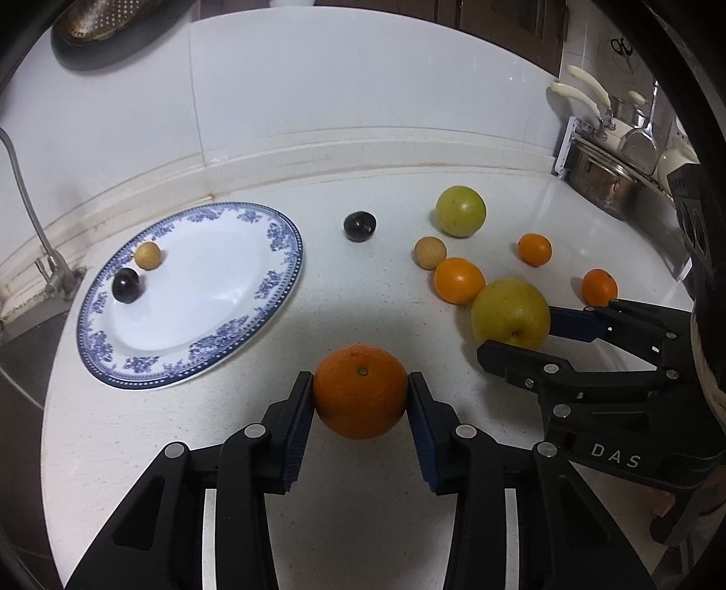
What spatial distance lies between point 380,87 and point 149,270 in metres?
0.362

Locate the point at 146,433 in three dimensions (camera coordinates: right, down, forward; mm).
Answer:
(-129, 75, 119)

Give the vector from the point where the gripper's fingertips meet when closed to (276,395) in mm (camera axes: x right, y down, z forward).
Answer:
(-46, 14, 16)

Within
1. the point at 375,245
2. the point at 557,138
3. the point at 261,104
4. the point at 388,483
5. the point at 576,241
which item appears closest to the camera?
the point at 388,483

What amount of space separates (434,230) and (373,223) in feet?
0.228

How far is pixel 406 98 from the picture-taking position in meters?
0.319

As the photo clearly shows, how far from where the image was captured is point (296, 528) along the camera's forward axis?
9.9 centimetres

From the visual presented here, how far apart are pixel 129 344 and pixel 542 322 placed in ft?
0.890

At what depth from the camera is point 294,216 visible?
274mm

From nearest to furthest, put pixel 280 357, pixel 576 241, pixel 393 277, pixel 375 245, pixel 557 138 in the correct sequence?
pixel 280 357 → pixel 393 277 → pixel 375 245 → pixel 576 241 → pixel 557 138

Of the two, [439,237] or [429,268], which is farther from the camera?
[439,237]

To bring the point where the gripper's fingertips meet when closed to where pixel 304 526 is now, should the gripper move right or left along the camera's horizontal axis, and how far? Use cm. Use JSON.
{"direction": "left", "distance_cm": 2.6}

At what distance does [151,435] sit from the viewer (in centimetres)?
11.9

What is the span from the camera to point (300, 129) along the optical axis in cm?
30.9

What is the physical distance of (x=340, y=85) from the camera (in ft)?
0.914

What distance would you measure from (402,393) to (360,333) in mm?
78

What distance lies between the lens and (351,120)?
323 millimetres

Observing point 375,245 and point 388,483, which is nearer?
point 388,483

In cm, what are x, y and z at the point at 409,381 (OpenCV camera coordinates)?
(2.0, 2.9, 10.8)

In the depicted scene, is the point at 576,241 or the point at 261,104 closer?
the point at 261,104

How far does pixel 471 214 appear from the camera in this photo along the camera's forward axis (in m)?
0.231

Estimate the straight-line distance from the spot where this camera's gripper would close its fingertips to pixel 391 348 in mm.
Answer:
46

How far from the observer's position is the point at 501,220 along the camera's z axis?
0.296 metres

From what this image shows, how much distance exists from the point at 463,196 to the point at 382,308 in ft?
0.444

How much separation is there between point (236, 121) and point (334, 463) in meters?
0.369

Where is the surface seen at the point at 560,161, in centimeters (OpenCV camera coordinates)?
(47.1, -34.6, 46.5)

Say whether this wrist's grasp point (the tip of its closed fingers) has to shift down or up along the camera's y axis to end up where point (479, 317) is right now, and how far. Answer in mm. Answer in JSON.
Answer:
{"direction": "up", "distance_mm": 29}
